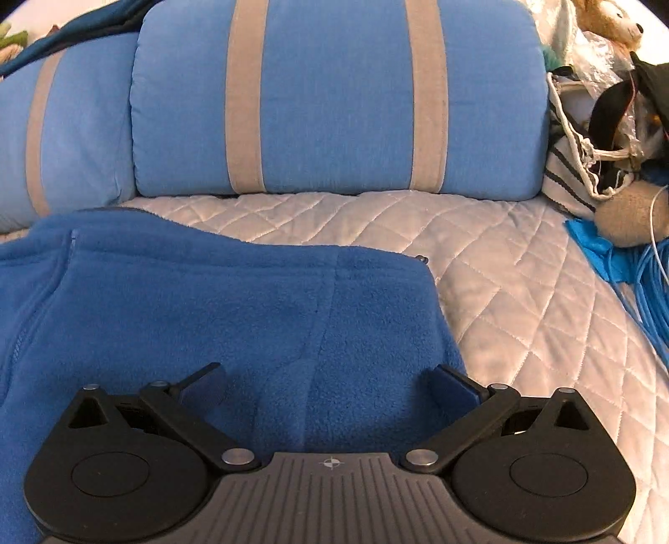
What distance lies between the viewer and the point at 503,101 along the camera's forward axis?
27.9cm

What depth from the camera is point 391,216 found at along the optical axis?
0.300 metres

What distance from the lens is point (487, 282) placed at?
0.227 m

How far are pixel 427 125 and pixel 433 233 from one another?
0.129 meters

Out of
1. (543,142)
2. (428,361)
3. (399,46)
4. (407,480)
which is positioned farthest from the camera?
(543,142)

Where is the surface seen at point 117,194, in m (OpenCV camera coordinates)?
(-0.305, -0.141, 0.359)

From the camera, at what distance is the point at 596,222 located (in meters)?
0.280

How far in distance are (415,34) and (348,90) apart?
10.2 cm

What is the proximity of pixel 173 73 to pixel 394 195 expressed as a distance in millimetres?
318

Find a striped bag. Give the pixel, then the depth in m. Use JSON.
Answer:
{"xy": [586, 168], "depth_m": 0.275}

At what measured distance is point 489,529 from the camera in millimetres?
37

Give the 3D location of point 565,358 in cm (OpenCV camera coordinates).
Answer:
(16.0, 4.4, 17.4)

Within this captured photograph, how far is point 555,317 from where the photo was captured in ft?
0.667

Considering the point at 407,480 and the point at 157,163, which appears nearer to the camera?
the point at 407,480

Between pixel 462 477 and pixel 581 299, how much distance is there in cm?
25.9

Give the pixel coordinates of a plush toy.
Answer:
[627,214]

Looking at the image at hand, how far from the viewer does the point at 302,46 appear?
27.0 cm

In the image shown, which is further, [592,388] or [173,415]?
[592,388]

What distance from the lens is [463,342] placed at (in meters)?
0.187
